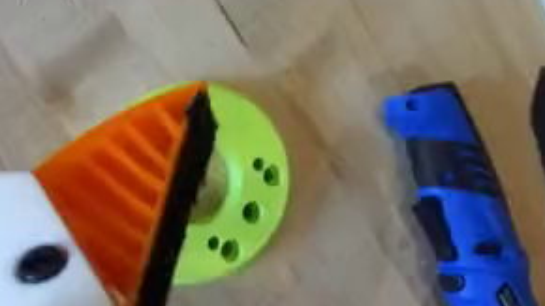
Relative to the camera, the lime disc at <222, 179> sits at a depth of 31.6 cm.
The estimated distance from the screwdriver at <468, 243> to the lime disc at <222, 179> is 12.1 cm.
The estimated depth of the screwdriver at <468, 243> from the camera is 32.7 cm.
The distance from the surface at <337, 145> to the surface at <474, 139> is 7.0 cm.
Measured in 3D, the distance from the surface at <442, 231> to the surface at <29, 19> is 21.2 cm.
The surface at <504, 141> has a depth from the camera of 39.2 cm.
